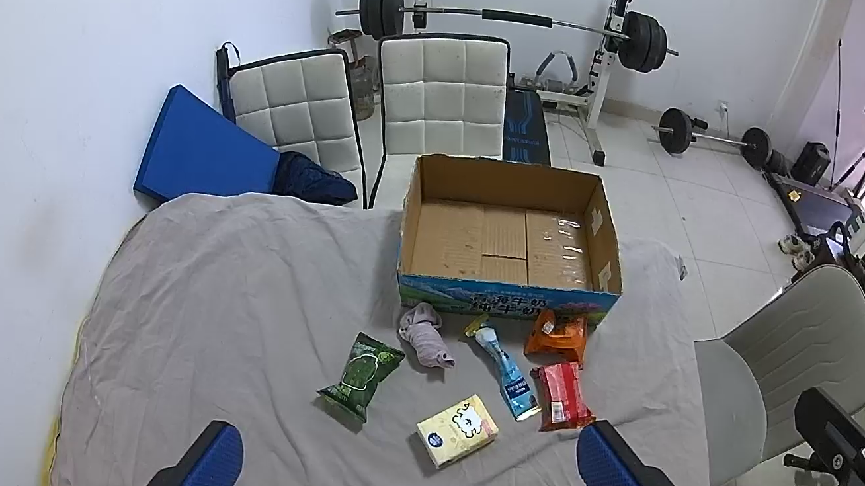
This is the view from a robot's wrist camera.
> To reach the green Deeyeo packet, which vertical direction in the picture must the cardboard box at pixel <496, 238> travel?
Down.
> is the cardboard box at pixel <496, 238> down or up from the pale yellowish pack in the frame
Up.
